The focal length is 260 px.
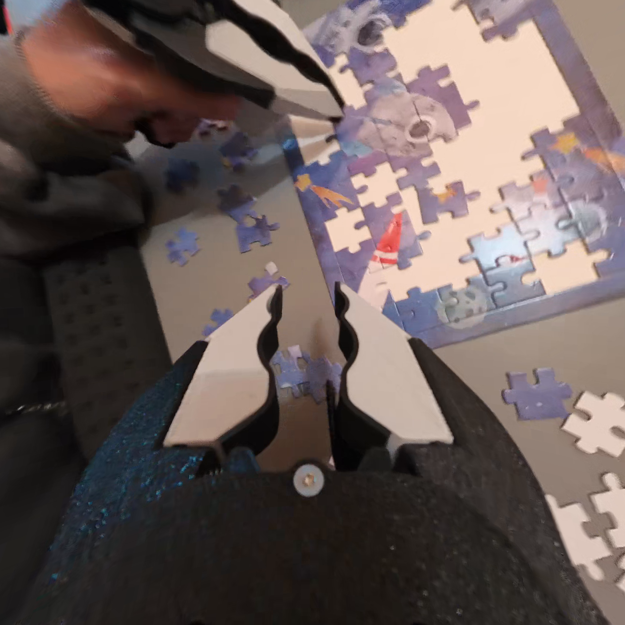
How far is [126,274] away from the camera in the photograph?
0.253m

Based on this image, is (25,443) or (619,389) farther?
(25,443)

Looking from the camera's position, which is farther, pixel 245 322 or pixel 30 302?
pixel 30 302

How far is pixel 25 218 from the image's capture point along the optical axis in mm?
209

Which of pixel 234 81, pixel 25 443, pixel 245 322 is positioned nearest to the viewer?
pixel 245 322

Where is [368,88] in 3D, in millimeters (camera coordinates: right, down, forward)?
(47, -186, 217)

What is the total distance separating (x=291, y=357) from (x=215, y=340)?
0.430ft

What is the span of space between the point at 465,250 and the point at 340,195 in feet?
0.349

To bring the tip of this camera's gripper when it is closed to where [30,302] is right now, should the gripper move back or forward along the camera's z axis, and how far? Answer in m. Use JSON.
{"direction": "forward", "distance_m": 0.096}

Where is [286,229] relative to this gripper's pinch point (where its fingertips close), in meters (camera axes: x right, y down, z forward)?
(-0.022, -0.057, 0.077)

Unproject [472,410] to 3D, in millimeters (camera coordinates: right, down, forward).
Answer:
(42, 26, 69)

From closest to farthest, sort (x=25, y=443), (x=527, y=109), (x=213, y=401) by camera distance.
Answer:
1. (x=213, y=401)
2. (x=527, y=109)
3. (x=25, y=443)

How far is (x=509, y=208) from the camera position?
185 mm

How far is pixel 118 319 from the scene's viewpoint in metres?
0.244

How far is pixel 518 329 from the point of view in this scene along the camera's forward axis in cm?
18.0

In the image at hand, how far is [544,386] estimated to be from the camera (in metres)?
0.173

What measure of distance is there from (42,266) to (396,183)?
0.345 meters

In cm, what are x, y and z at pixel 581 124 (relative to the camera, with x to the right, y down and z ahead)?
(18.2, -12.7, 17.7)

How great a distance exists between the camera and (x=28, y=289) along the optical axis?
250mm

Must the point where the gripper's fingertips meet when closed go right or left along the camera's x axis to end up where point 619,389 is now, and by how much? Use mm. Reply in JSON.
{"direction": "right", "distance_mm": 192}

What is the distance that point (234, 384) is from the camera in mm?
77

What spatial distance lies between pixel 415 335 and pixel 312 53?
20.9 cm

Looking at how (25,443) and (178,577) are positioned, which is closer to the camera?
(178,577)

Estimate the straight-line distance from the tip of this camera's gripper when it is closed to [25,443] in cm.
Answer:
26.6

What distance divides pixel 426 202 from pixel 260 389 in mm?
193

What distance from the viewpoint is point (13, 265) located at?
243 millimetres

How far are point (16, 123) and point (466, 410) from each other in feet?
0.929
